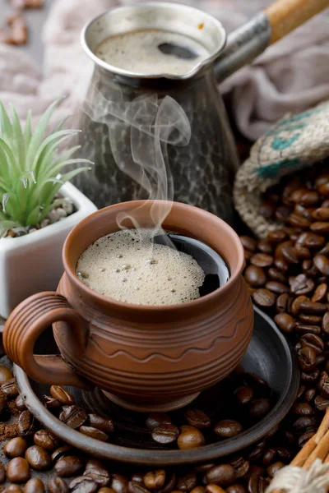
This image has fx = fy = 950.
Wider than 0.044 m? I mean the brown clay cup. Answer yes or no.
yes
Okay, and how long is the roasted coffee bean at pixel x=221, y=475? I need it in m. Tell me briefly.
It's 0.013 m long.
0.02 m: is the roasted coffee bean at pixel x=221, y=475 wider than that? Answer yes or no.
no
